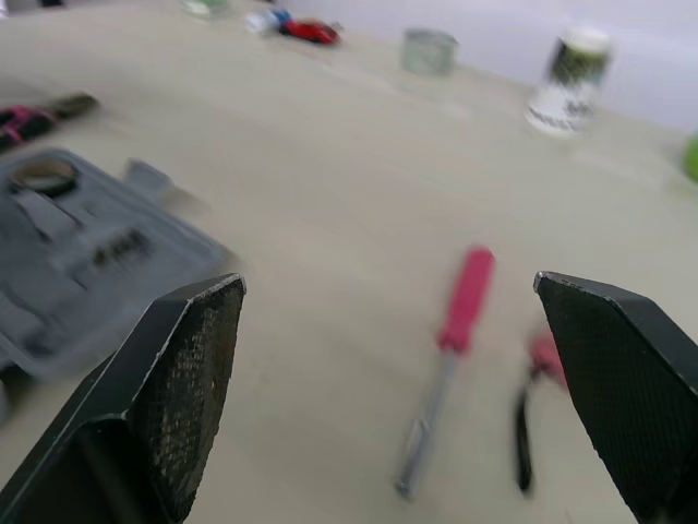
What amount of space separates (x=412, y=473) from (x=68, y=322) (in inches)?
7.62

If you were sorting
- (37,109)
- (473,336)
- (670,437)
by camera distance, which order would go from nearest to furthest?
1. (670,437)
2. (473,336)
3. (37,109)

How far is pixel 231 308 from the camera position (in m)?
0.09

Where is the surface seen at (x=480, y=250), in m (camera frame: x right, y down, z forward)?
(0.097, -0.007, 0.318)

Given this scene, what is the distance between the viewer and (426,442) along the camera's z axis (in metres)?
0.21

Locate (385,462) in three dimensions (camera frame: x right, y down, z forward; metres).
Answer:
(0.017, 0.096, 0.204)

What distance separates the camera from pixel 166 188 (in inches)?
12.83

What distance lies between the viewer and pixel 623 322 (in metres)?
0.07

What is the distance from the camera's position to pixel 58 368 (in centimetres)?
20.1

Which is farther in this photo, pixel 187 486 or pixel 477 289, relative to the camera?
pixel 477 289

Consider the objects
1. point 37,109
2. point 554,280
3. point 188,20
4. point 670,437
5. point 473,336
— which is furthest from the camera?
point 188,20

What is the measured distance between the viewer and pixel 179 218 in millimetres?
300

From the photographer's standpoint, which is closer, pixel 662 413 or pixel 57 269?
pixel 662 413

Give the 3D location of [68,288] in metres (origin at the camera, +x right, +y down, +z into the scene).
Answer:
(-0.163, 0.017, 0.247)

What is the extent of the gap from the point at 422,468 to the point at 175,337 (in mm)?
175

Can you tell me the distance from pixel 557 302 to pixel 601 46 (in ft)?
1.64

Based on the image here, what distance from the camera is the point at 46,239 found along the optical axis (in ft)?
0.90

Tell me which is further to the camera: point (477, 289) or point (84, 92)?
point (84, 92)

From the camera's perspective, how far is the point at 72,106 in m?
0.42

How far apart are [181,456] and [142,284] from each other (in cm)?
21.6

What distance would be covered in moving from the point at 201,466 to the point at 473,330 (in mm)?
228

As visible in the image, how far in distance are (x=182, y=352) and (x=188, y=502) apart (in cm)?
2.4

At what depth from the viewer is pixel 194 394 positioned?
7.1 cm
